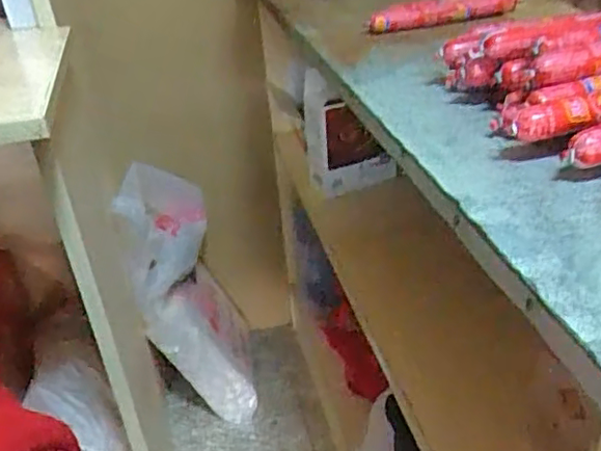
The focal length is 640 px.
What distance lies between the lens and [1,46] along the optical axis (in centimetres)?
76.1

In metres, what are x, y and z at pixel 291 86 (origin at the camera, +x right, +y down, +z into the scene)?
(-0.015, -0.223, 1.031)

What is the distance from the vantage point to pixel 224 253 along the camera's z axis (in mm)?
1586

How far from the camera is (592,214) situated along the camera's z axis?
0.317m

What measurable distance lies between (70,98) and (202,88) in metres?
0.358

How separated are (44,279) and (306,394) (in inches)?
22.20

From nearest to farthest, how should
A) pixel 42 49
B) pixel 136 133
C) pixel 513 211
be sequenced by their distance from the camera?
pixel 513 211
pixel 42 49
pixel 136 133

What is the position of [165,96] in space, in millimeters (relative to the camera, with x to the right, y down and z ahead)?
(-274, -263, 1306)

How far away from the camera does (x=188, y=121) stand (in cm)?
133.2

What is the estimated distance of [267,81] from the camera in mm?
1063

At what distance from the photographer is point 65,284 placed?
4.083ft

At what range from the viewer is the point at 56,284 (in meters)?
1.250

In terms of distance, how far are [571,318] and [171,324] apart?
0.948m

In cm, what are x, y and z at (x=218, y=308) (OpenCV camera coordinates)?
(-16.4, 16.5, 128.0)

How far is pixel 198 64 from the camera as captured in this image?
117.0 cm

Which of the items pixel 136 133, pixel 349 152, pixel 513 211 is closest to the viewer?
pixel 513 211

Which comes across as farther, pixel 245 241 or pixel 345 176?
pixel 245 241

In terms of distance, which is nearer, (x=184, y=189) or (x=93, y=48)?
(x=184, y=189)

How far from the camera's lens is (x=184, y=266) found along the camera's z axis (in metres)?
1.171

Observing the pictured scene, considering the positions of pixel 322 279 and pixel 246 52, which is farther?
pixel 322 279

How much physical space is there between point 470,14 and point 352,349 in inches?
27.82

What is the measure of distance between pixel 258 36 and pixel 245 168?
428mm

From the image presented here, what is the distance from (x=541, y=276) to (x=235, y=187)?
117.3 cm
